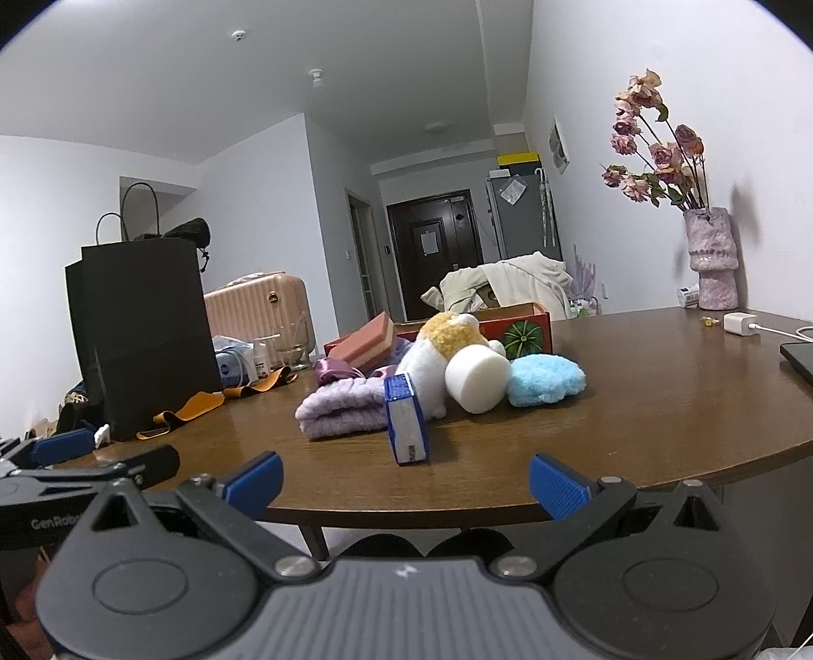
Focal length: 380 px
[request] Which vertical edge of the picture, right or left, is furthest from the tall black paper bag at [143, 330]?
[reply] right
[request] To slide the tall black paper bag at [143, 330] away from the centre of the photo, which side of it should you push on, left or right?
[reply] right
